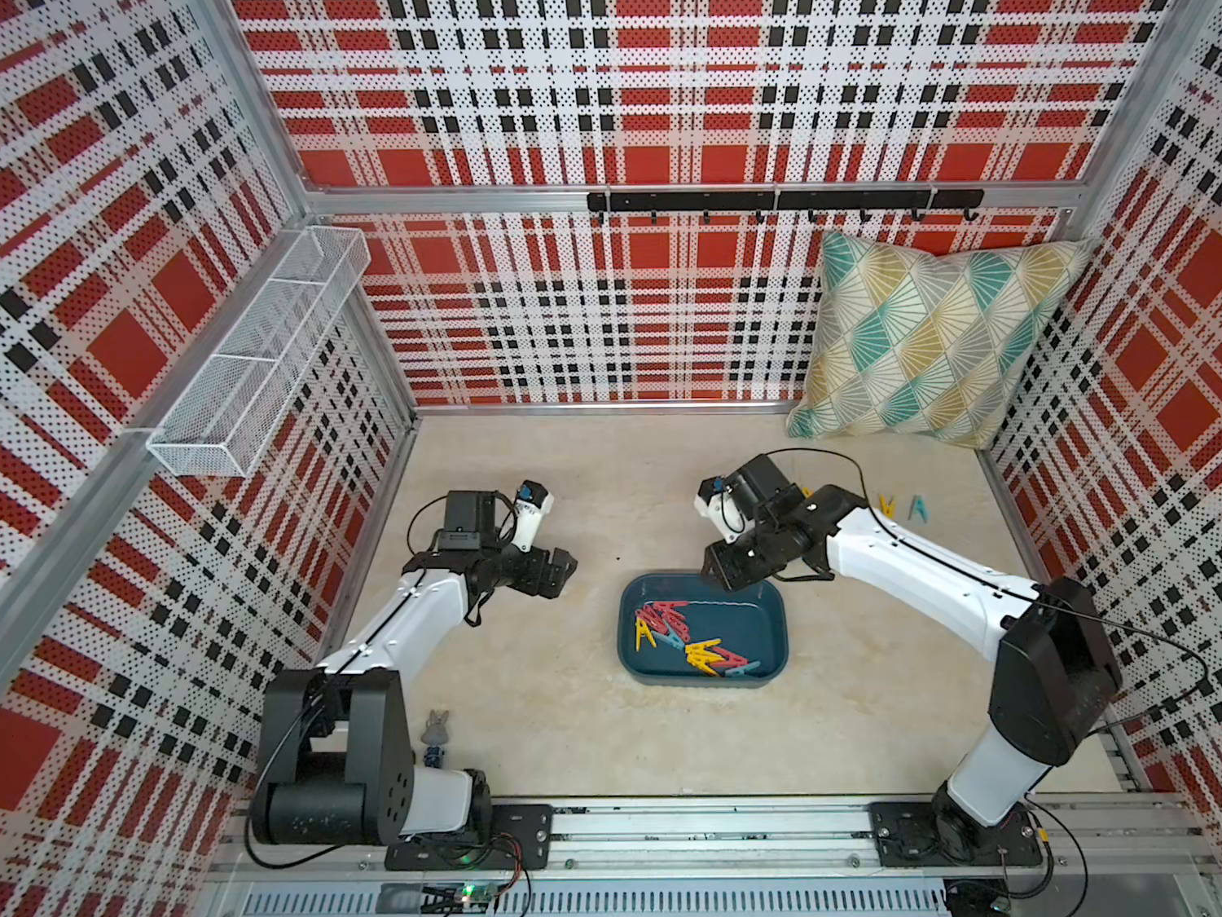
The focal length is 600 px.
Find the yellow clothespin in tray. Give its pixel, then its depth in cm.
(700, 654), 89.7 cm
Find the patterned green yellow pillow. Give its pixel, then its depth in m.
(911, 346), 0.965 m
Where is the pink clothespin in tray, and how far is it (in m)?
(661, 615), 0.936 m
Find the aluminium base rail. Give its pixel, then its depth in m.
(649, 873), 0.739 m
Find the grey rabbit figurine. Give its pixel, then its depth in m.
(435, 734), 0.814 m
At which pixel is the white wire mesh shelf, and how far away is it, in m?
(226, 416), 0.705 m
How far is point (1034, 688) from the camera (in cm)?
44.7
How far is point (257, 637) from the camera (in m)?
0.827
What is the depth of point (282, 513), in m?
0.884
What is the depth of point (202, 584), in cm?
72.9
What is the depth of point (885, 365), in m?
0.996
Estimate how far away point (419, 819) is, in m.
0.547
